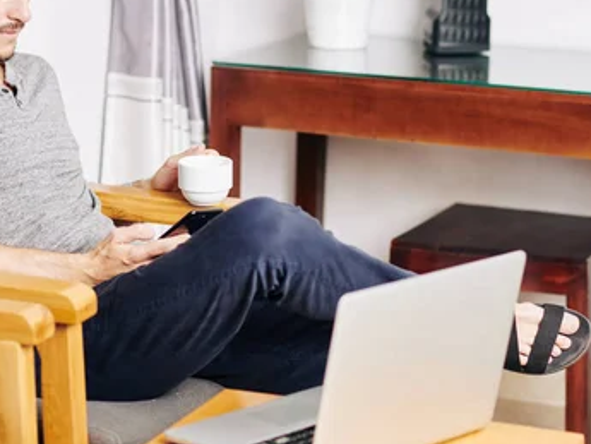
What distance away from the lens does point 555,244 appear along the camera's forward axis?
4.93 m

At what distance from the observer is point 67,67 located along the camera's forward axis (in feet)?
16.2

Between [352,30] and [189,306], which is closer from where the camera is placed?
[189,306]

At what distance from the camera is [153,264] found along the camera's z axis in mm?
3440

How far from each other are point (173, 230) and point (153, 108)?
1312mm

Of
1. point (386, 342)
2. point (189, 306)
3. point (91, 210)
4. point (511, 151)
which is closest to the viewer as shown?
point (386, 342)

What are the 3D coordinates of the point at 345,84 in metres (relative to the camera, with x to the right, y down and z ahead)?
(0.10, -0.27, 4.86)

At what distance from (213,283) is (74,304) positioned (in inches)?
11.8

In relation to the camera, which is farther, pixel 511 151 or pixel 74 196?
pixel 511 151

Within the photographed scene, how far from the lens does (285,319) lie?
376 centimetres

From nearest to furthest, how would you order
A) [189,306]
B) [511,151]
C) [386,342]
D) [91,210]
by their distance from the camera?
[386,342] → [189,306] → [91,210] → [511,151]

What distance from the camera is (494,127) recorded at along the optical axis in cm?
474

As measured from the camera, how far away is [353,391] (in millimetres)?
2801

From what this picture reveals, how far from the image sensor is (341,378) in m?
2.77

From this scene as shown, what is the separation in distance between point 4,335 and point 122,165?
84.9 inches

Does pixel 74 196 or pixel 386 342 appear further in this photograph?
pixel 74 196

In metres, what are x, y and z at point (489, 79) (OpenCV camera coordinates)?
(0.37, -0.27, 4.76)

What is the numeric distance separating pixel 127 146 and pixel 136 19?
0.27 metres

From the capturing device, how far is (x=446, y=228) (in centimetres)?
510

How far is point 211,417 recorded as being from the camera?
3123mm

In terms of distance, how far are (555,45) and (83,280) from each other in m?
2.04

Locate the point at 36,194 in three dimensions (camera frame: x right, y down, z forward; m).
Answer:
(-0.40, -0.04, 3.84)

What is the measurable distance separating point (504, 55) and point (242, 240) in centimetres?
199
